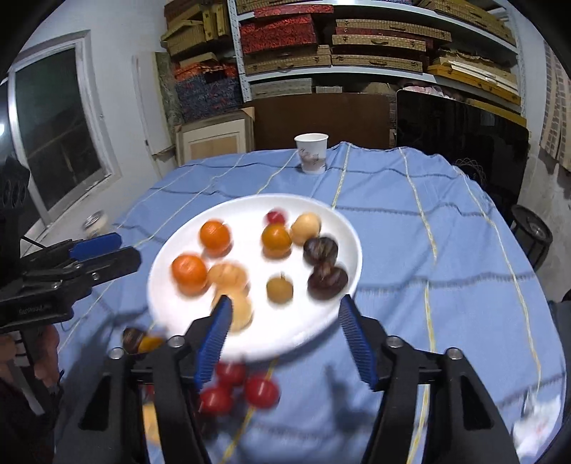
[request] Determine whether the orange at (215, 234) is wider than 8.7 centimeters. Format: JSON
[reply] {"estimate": false}
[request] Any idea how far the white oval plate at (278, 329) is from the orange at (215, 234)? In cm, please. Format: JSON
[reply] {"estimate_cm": 14.3}
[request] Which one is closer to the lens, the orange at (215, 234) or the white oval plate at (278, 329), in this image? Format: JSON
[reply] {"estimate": "white oval plate"}
